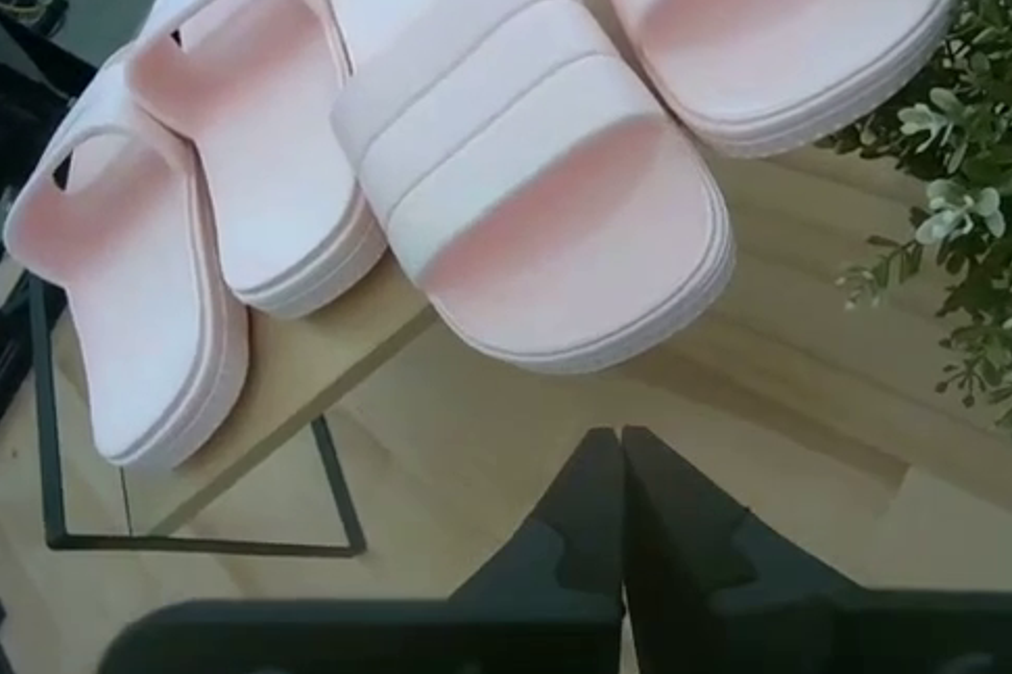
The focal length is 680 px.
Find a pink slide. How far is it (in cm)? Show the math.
Location: (547, 203)
Endpoints: (387, 230), (620, 58)
Apparent span = √((620 − 387)² + (230 − 58)²) = 290 px
Actual span ≈ 8.9 cm
Depth = focal length × actual span ÷ apparent span = 680 × 8.9 ÷ 290 = 20.9 cm
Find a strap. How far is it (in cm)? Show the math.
Location: (501, 86)
Endpoints: (361, 181), (593, 22)
Apparent span = √((593 − 361)² + (181 − 22)²) = 281 px
Actual span ≈ 8.9 cm
Depth = focal length × actual span ÷ apparent span = 680 × 8.9 ÷ 281 = 21.5 cm
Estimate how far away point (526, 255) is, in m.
0.203
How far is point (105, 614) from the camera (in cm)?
52.1
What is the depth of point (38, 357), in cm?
33.6
